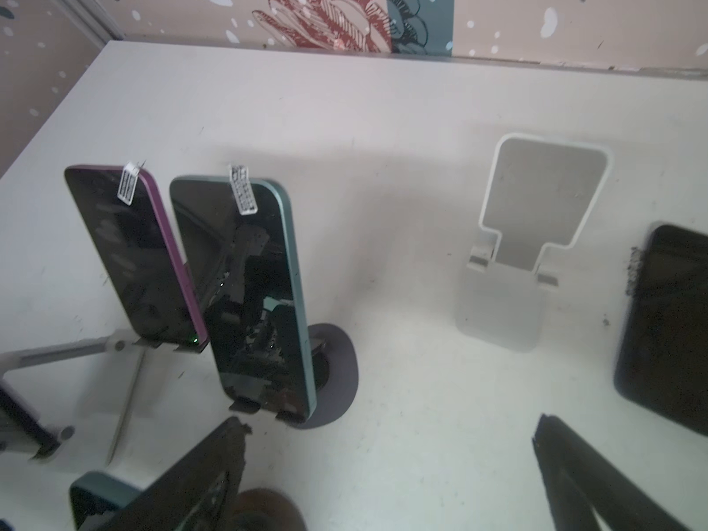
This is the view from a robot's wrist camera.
L/R of the flat phone @ [687, 331] w.r.t. gripper: right
L/R of the empty white stand @ [538, 207] w.r.t. gripper: right
the empty white stand @ [538, 207] vert. offset from the gripper axis, wrist cam (cm): up: 3
the empty white stand @ [538, 207] approach depth from the gripper tips (cm): 13
approach-axis distance from fingertips to the flat phone @ [687, 331] (cm): 13
